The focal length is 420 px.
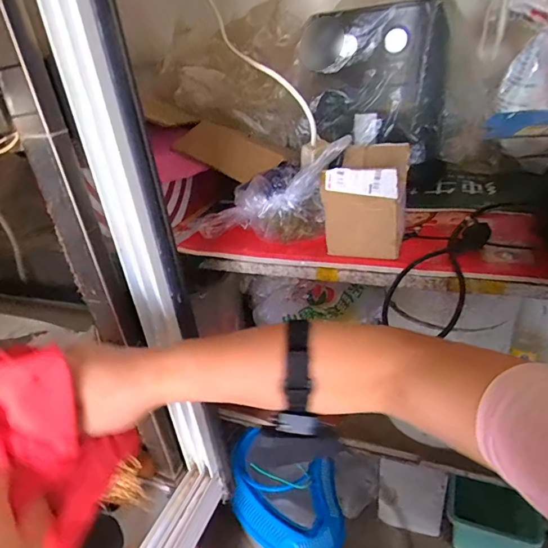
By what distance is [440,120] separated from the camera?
0.649 metres

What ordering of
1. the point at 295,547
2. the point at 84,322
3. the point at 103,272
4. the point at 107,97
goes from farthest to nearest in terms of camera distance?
the point at 295,547 > the point at 84,322 > the point at 103,272 > the point at 107,97

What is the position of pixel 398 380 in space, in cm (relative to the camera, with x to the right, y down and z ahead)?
(9.6, 8.2, 32.2)

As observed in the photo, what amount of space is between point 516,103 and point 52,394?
0.846 meters

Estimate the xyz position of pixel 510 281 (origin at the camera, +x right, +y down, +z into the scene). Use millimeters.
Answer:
(273, 8, 480)

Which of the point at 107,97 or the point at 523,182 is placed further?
the point at 523,182

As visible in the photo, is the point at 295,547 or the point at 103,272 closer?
the point at 103,272

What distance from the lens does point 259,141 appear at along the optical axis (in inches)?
33.54

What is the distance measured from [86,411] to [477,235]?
476 mm

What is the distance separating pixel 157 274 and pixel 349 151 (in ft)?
1.112

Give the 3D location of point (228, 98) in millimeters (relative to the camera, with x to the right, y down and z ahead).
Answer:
(-87, -335, 794)

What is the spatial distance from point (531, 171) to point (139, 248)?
0.745m

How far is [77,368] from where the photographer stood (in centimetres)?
32.7

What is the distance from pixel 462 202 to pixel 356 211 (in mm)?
309

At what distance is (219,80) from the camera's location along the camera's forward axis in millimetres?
764

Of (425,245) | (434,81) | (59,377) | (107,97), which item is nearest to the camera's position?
(59,377)

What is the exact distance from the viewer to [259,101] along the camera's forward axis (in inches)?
33.29

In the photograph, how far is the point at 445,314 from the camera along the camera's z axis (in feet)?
1.849

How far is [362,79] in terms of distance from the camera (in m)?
0.675

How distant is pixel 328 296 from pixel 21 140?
1.642 ft

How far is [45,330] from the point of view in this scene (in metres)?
0.479

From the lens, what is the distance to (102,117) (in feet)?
1.201
